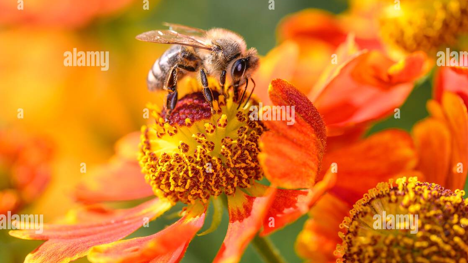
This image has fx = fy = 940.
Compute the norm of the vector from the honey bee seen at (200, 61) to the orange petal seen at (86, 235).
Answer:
Roughly 2.3 cm.
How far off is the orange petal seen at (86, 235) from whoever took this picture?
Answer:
Roughly 10.1 cm.
